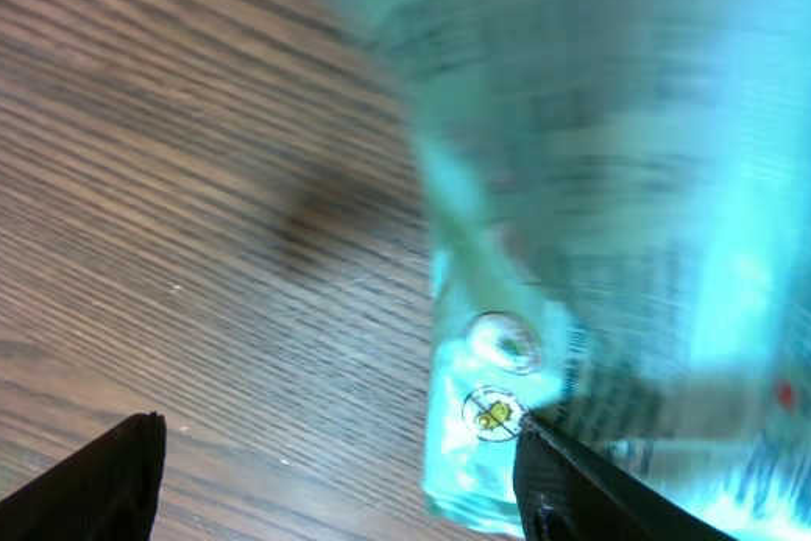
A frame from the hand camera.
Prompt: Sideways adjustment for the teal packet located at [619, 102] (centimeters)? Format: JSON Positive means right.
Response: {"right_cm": 4.6}

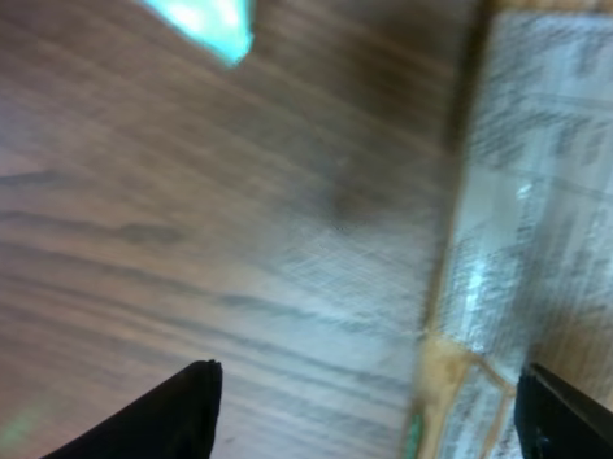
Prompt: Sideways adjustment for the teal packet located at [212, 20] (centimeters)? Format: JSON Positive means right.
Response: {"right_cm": -3.5}

